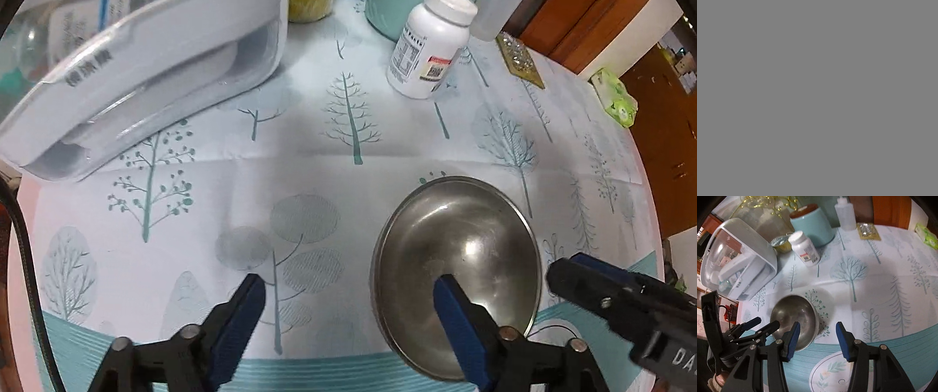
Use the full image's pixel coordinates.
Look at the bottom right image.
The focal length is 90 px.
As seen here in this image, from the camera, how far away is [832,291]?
0.207m

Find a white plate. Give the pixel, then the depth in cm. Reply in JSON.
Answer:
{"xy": [832, 374], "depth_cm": 15.4}

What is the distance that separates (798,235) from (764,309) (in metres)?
0.249

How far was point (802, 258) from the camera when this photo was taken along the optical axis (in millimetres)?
217

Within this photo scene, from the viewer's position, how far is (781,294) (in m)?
0.261

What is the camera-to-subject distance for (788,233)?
30.4cm

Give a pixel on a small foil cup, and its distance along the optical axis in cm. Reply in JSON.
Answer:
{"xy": [781, 243], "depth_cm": 27.8}

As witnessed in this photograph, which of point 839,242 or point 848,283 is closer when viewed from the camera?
point 848,283

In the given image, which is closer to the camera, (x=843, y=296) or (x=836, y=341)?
(x=836, y=341)

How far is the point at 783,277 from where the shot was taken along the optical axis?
27.9 cm

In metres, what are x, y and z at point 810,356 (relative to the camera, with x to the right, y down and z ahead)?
(-0.017, 0.131, 0.183)

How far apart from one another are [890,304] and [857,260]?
0.135 m

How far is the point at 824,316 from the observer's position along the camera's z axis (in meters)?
0.198

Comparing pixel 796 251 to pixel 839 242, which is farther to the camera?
pixel 839 242

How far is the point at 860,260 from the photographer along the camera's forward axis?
0.202 metres

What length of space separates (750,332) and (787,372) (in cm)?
21.6

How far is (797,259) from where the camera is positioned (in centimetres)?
28.0

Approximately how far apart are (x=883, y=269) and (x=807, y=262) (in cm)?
19.7

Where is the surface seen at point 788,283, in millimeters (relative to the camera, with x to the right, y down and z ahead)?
(-90, -51, 263)
